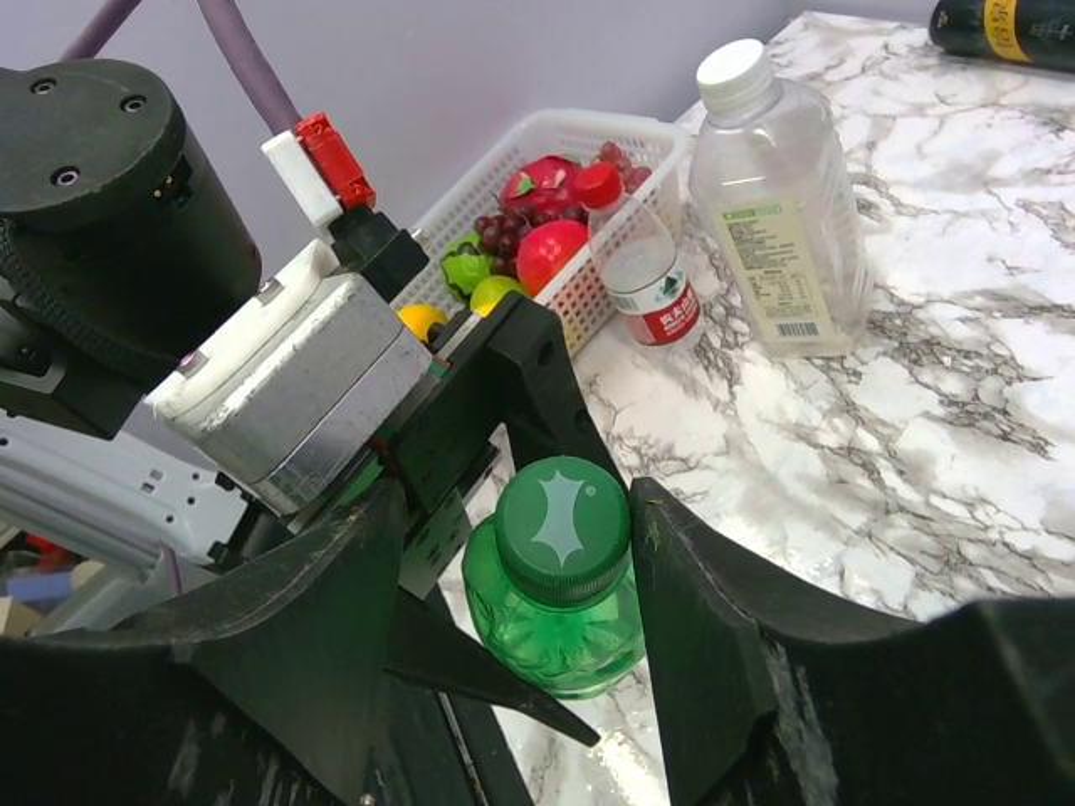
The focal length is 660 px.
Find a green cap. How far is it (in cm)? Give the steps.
Location: (561, 519)
Endpoints: (561, 457), (561, 605)
Apparent size = 605 - 457 = 148 px
Physical size ≈ 3.2 cm
Depth = focal length × physical size / apparent size = 660 × 3.2 / 148 = 14.3 cm
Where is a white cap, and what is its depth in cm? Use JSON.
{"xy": [733, 76], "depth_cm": 35.5}
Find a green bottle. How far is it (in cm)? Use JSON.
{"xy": [546, 566], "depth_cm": 13.5}
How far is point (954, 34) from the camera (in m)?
0.579
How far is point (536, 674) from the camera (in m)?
0.181
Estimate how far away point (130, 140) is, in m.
0.155
